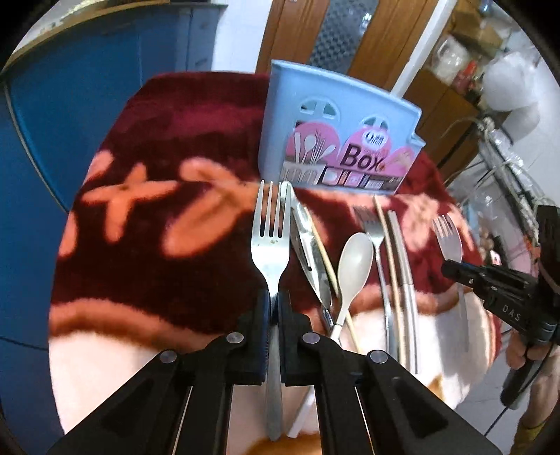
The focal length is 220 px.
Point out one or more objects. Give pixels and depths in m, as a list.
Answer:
- dark-red flowered blanket [157, 217]: 0.160 m

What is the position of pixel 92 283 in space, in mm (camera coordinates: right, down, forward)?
(-143, 34, 122)

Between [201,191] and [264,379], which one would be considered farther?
[201,191]

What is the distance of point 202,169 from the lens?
8.56 inches

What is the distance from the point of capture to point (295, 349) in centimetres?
7.6

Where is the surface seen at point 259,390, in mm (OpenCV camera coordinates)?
(-10, 100, 119)

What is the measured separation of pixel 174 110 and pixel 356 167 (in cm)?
25.0

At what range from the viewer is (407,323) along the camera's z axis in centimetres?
16.1

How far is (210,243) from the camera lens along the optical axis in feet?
0.530

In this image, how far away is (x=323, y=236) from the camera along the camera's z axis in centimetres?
18.8

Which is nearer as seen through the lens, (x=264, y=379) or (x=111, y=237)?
(x=264, y=379)

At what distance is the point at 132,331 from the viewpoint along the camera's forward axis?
0.117 metres

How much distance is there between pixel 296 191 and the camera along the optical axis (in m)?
0.210

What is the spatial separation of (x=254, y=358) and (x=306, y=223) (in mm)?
130

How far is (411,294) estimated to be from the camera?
0.174m

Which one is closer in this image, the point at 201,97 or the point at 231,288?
the point at 231,288

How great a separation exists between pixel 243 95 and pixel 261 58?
1124 mm

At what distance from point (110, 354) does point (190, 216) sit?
0.420 ft
